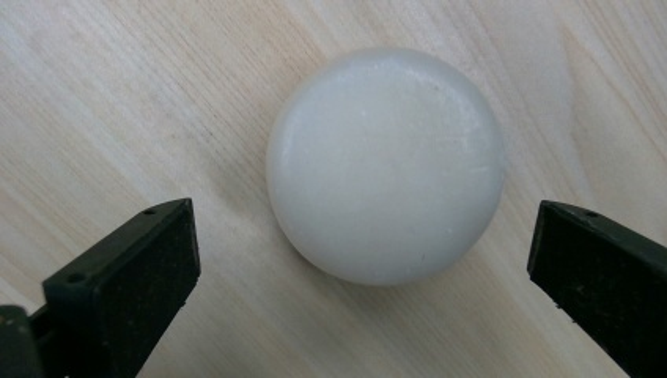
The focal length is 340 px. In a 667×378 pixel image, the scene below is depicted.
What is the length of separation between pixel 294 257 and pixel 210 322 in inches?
1.70

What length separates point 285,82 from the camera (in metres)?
0.117

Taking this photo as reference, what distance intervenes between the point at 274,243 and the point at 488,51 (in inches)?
4.02

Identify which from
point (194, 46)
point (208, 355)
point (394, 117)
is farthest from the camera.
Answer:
point (208, 355)

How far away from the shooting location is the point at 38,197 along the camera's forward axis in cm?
12.2

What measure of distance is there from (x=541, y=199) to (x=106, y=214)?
16.2 cm

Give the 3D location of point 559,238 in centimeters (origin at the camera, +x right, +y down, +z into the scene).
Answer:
(5.2, 1.2, 7.9)

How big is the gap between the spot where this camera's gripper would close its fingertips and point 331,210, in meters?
0.022

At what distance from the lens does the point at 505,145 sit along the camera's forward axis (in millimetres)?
124

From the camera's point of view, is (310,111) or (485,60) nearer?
(310,111)

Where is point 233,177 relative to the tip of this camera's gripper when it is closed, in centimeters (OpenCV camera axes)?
(-4.5, -1.1, 1.1)

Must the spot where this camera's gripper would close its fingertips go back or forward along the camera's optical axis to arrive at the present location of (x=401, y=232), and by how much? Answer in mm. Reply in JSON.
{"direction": "back", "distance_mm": 20}

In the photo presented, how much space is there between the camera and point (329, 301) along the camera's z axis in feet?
0.439

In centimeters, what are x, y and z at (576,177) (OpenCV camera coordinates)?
(9.1, -0.4, 12.7)

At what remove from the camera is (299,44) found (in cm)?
11.5

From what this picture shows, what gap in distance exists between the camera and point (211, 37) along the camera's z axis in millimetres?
113

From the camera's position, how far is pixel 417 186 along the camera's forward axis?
0.091 metres

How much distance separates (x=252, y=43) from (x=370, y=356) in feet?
0.417

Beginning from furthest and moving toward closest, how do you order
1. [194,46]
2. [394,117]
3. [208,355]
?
1. [208,355]
2. [194,46]
3. [394,117]

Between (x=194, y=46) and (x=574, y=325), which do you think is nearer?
(x=194, y=46)

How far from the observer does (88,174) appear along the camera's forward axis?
121mm

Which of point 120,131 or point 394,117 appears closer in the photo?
point 394,117

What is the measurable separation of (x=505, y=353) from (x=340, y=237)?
101mm

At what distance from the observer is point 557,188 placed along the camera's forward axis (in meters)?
0.128

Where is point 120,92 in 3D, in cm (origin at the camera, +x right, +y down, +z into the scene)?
(-7.2, -3.3, 11.6)

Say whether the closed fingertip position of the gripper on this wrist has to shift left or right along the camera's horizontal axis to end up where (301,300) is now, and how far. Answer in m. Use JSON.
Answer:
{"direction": "left", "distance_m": 0.021}

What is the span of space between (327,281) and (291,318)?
2.1 cm
